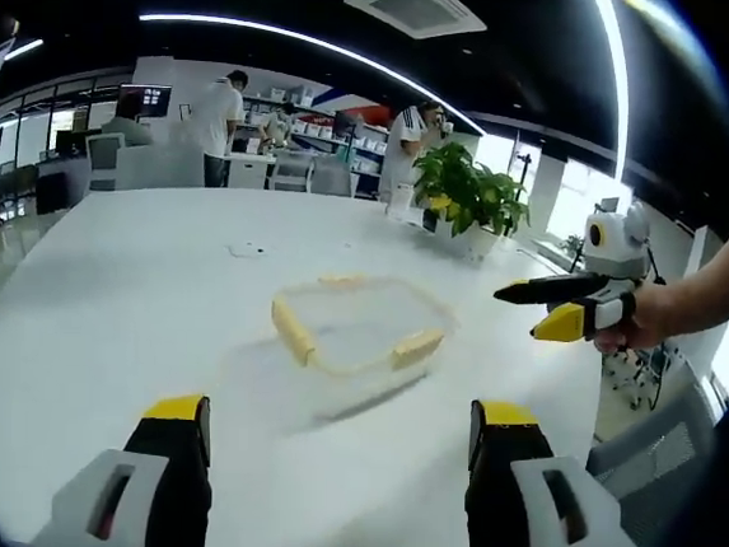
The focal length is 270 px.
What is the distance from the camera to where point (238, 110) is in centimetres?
194.9

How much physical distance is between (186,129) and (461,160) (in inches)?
93.40

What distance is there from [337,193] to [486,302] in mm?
2294

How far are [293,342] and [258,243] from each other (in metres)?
0.36

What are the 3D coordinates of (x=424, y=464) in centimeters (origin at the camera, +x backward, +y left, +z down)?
(-18.1, -5.4, 15.9)

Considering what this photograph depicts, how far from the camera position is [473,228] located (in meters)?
0.72

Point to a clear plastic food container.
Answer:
(360, 327)

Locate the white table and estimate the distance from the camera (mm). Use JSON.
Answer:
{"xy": [118, 291], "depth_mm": 242}

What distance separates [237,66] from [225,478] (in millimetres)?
6060

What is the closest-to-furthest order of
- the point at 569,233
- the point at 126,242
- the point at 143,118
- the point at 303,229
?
the point at 126,242 → the point at 303,229 → the point at 143,118 → the point at 569,233

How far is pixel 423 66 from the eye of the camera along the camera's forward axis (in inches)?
145.46

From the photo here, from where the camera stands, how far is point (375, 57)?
3.66 m

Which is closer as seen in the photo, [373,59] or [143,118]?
[143,118]

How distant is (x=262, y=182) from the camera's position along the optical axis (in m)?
2.78

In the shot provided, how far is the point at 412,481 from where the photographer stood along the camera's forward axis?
165 millimetres

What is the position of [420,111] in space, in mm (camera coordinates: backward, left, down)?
(-1724, -439, -1204)

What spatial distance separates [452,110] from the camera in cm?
482.5

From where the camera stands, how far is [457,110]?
4.84 metres

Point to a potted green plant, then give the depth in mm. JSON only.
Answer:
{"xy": [466, 188], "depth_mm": 695}
